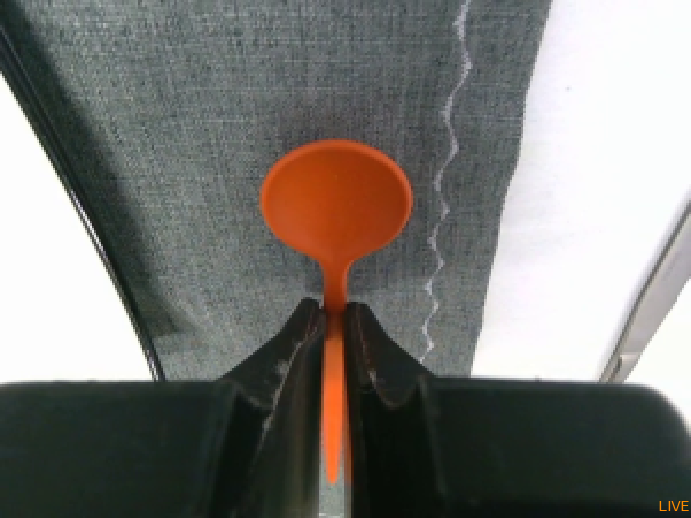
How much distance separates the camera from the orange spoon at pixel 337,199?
11.2cm.

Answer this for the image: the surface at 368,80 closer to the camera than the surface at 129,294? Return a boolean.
True

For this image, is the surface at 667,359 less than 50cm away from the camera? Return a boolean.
True

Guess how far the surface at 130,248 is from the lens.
13.3cm.

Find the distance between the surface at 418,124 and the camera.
12.1cm.

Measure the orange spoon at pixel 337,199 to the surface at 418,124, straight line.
3.3cm.

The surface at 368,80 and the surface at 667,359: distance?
21.0cm.

